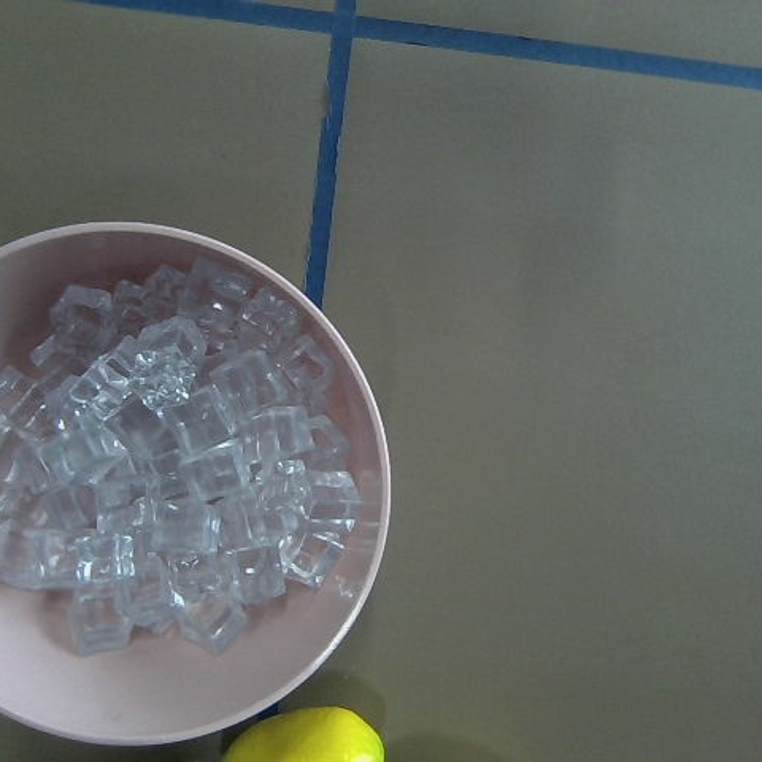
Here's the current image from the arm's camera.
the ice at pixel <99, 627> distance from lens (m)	0.331
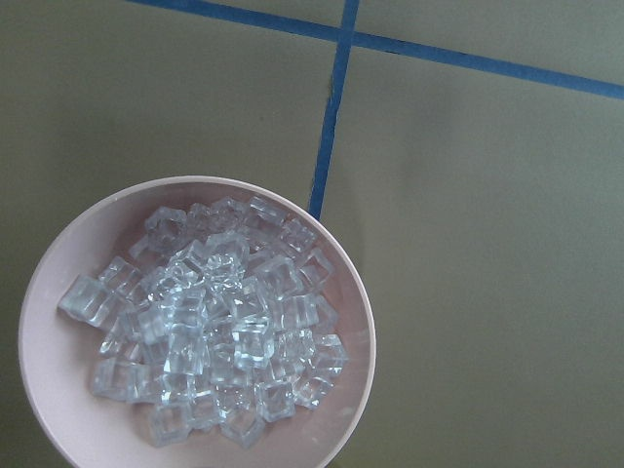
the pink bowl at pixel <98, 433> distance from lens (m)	0.287
